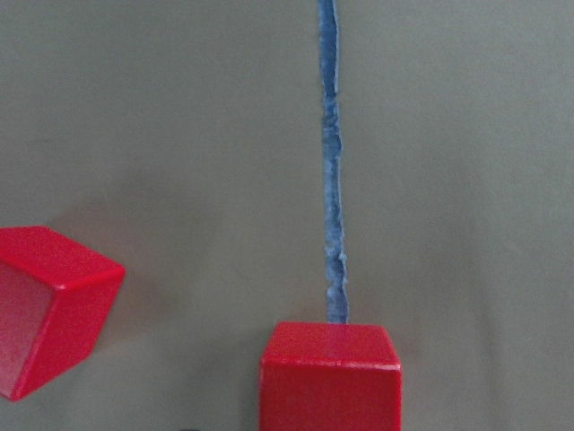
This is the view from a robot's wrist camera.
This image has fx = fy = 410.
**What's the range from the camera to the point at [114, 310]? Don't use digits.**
Twenty centimetres

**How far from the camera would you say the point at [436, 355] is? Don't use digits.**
Nineteen centimetres

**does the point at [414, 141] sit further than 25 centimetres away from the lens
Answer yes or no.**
No

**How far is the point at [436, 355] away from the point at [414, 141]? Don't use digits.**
Ten centimetres

